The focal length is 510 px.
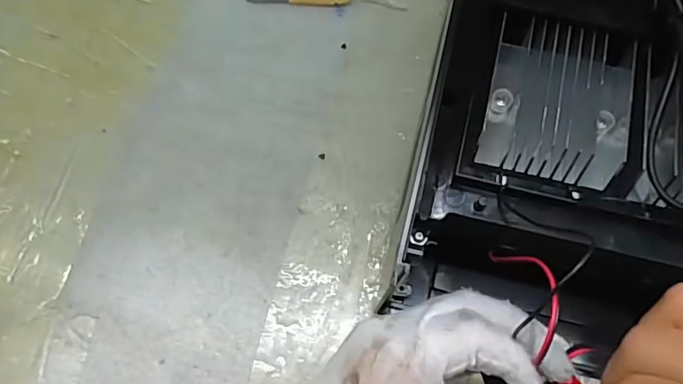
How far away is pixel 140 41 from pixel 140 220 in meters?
0.144

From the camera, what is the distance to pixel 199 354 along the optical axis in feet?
1.036

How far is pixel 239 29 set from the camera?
1.303 ft

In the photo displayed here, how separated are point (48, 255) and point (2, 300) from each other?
3.8 centimetres

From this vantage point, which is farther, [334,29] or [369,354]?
[334,29]

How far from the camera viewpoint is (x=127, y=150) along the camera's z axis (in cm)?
36.6

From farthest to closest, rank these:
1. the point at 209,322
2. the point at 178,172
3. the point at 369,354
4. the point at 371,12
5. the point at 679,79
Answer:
the point at 371,12
the point at 178,172
the point at 209,322
the point at 679,79
the point at 369,354

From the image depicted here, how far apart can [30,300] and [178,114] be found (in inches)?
6.13

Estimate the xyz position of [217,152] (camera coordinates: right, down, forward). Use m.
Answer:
(-0.088, -0.027, 0.364)

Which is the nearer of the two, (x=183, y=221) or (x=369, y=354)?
(x=369, y=354)

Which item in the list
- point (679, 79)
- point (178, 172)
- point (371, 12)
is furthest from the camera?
point (371, 12)

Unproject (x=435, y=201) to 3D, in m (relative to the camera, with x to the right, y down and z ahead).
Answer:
(0.046, 0.005, 0.245)

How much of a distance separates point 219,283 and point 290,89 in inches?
5.91

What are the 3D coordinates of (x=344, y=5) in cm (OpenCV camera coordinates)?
(0.3, -14.3, 39.5)

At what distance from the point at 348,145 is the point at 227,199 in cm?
9.2

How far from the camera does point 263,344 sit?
31.7 cm

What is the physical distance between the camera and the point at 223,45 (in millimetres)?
395

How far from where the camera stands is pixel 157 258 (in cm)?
33.4

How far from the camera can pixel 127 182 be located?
0.357 meters

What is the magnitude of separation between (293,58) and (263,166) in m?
0.089

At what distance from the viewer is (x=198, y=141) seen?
0.367 metres

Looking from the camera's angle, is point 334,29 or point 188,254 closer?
point 188,254

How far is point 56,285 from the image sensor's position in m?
0.333
